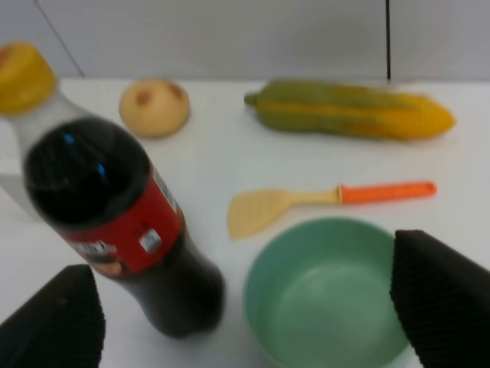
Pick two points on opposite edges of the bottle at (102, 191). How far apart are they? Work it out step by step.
Real size ≈ 5.7 cm
Opposite edges: (61, 235), (143, 150)
Apparent size = sqrt((143 - 61)^2 + (235 - 150)^2) = 118 px
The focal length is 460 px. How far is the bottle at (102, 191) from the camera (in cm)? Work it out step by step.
Depth = focal length * real size / apparent size = 460 * 5.7 / 118 = 22.2 cm
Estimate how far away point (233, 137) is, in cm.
48.4
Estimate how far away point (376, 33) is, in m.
0.445
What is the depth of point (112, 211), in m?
0.218
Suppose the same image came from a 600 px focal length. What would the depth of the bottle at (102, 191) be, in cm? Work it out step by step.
Depth = focal length * real size / apparent size = 600 * 5.7 / 118 = 29.0 cm
